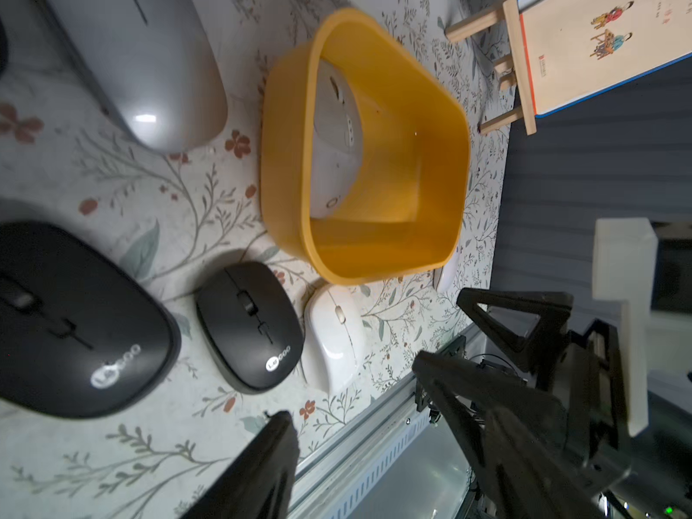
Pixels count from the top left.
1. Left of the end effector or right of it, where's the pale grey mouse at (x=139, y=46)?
Left.
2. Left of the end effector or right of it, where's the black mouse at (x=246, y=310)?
Left.
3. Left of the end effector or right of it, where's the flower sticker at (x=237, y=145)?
Left.
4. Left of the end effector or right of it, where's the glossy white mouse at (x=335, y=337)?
Left.
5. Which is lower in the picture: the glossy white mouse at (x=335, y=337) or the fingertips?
The fingertips.
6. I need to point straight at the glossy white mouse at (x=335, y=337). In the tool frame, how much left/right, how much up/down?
Left 5 centimetres, then down 8 centimetres.
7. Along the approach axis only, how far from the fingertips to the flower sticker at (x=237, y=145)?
14 centimetres.
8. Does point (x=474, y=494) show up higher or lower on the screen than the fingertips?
Lower.
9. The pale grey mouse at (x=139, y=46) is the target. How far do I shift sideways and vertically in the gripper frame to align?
Left 11 centimetres, then up 11 centimetres.
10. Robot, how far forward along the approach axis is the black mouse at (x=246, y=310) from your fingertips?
9 centimetres.
